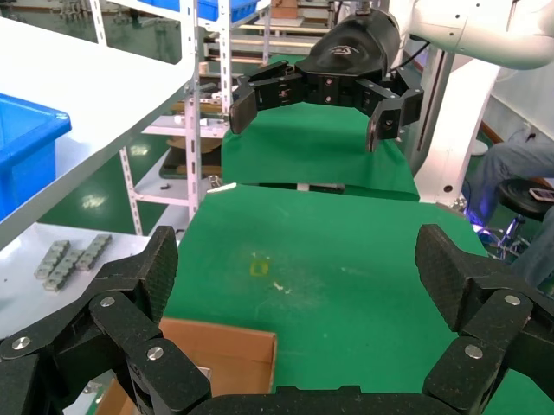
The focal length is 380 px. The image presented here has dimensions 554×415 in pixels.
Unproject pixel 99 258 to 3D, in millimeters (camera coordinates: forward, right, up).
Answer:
(837, -402, -115)

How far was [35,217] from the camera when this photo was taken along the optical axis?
32.6 cm

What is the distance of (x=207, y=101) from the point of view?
5.319 ft

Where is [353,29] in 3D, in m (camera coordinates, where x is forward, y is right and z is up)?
(0.359, 0.072, 0.169)

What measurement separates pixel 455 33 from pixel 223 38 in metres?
0.883

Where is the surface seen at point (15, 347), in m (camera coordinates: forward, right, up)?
(0.088, -0.063, -0.034)

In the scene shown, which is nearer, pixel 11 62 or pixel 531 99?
pixel 11 62

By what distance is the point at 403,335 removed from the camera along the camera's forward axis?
565mm

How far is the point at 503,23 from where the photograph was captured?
1.745 feet

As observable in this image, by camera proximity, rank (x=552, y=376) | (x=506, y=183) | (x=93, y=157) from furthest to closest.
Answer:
(x=506, y=183) > (x=93, y=157) > (x=552, y=376)

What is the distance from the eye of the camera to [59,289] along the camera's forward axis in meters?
0.752

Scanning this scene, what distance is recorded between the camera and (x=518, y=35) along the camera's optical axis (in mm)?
533

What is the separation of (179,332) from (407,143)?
1.790 meters

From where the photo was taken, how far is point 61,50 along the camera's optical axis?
64.7 cm

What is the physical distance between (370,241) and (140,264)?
677mm

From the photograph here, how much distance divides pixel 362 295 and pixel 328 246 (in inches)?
5.18

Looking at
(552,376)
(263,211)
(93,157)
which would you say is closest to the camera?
(552,376)

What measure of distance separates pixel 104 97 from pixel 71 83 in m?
0.070

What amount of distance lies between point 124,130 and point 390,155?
1081 millimetres

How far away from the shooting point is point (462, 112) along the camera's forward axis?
1.758m

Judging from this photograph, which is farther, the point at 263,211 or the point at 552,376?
the point at 263,211

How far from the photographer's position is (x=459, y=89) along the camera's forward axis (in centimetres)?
170.2

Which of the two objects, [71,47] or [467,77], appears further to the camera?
[467,77]
